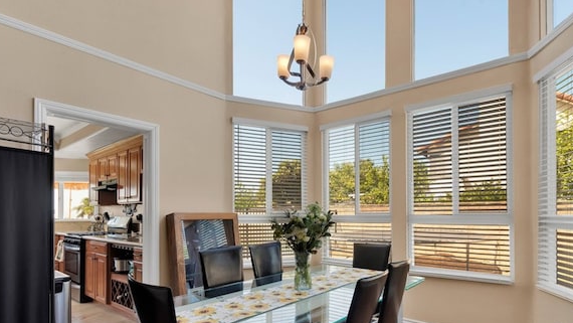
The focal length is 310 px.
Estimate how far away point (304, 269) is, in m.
2.410
